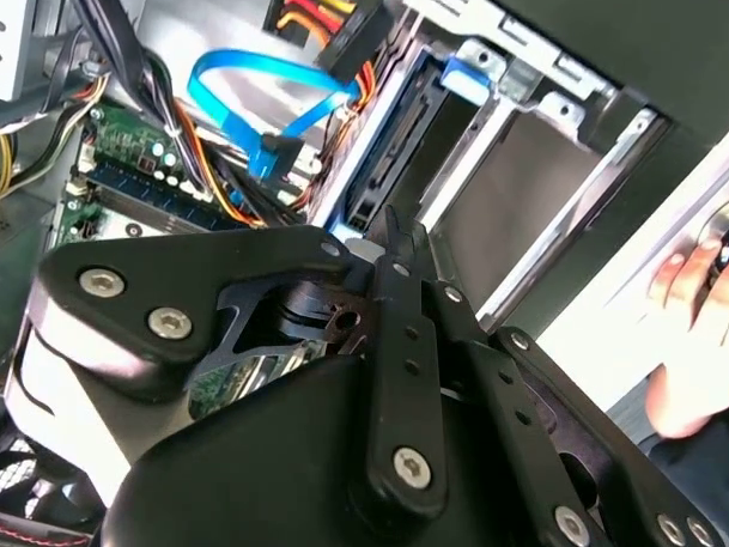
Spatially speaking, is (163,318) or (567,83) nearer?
(163,318)

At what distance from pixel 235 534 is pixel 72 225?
34.5cm

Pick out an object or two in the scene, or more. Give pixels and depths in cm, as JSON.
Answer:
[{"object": "disk", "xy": [400, 141], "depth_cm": 18.0}]

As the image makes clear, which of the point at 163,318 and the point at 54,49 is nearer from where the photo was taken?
the point at 163,318

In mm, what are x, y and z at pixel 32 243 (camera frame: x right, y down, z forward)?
(-241, -22, 339)

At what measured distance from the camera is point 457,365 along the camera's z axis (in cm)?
10.5

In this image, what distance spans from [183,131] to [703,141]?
23.5cm

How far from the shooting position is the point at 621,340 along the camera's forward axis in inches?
16.92

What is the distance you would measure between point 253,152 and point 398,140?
63mm

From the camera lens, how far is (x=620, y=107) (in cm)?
15.8

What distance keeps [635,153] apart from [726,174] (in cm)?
25.3

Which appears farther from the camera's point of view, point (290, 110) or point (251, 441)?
point (290, 110)

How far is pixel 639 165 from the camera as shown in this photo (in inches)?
6.45

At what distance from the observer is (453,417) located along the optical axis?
0.091 metres

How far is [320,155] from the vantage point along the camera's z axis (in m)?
0.261

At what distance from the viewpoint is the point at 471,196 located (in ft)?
1.062

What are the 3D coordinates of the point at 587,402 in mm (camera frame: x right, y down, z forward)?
(52, 30, 110)

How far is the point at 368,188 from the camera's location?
18.9 cm
